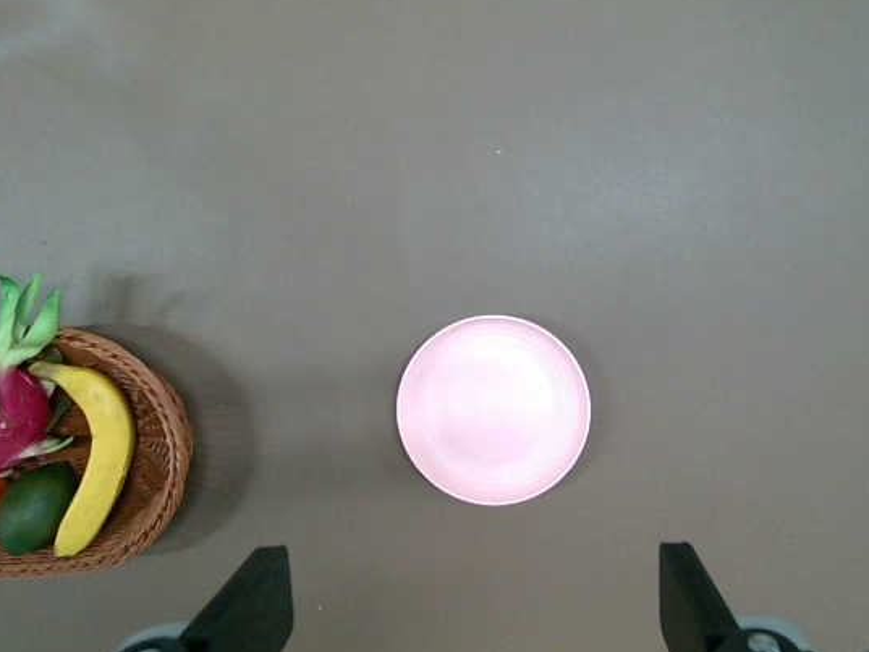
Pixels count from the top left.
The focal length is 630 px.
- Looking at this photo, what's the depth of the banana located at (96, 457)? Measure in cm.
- 60.6cm.
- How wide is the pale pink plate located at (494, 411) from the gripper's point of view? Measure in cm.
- 20.0cm.
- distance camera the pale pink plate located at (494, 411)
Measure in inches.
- 25.9in.
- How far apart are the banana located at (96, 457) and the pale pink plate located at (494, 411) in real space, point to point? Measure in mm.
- 392mm.
